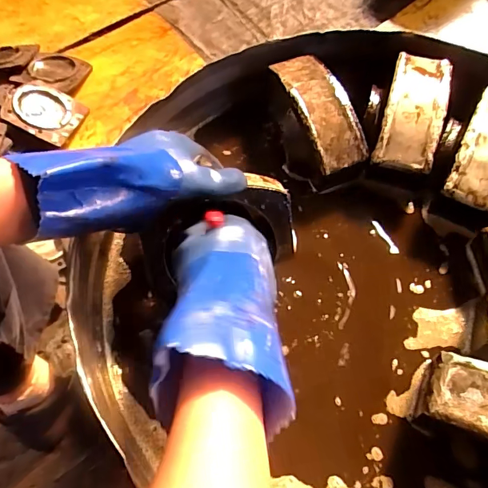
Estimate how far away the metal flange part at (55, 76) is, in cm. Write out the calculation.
Endpoints: (10, 77), (76, 92)
Actual span ≈ 16.4 cm
Span in pixels = √((76 - 10)² + (92 - 77)²) = 68 px
Focal length ≈ 430 px
Depth = focal length × actual span / span in pixels = 430 × 16.4 / 68 = 103.7 cm
